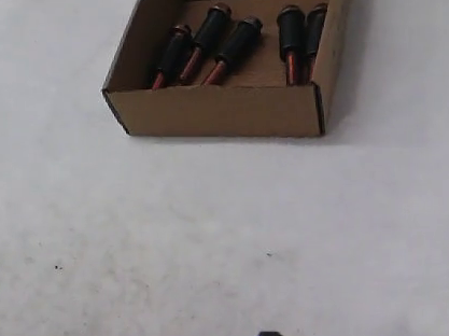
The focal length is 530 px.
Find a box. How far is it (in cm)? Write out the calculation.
Pixel: (215, 112)
Endpoints: (112, 64), (338, 64)
Apparent size = 338 - 112 = 226 px
True size ≈ 15.8 cm
Depth = focal length · true size / apparent size = 530 · 15.8 / 226 = 37.1 cm
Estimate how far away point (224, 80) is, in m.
0.40
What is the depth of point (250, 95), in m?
0.33
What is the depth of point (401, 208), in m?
0.30
